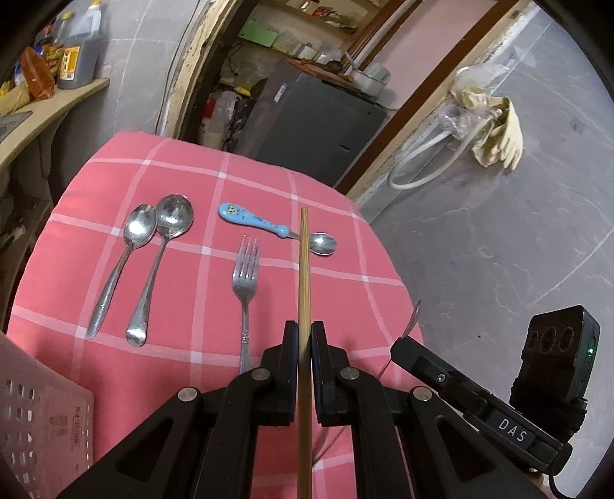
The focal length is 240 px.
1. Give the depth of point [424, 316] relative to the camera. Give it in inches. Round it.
~27 in
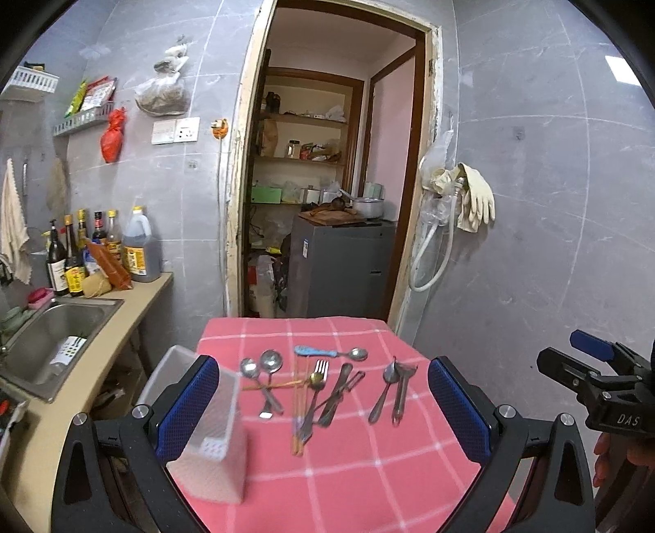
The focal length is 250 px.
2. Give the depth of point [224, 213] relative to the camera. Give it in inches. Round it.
~30 in
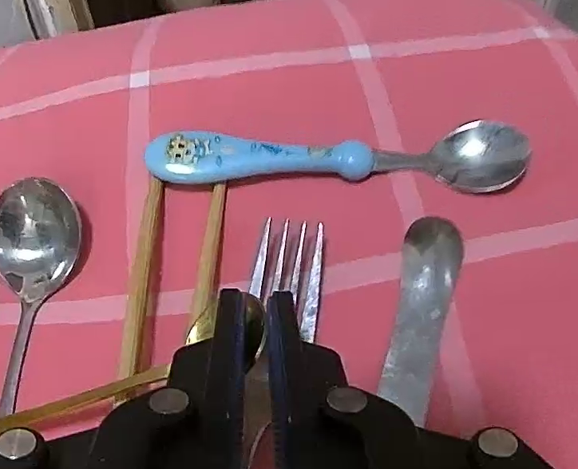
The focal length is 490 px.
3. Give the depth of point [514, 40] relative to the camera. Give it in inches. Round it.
~9 in
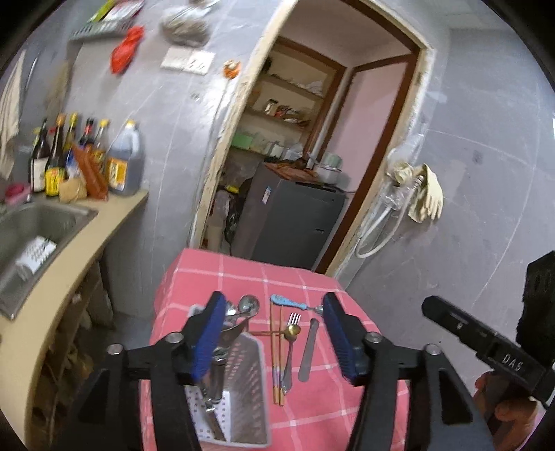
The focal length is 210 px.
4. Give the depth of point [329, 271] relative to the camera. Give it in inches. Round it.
~44 in
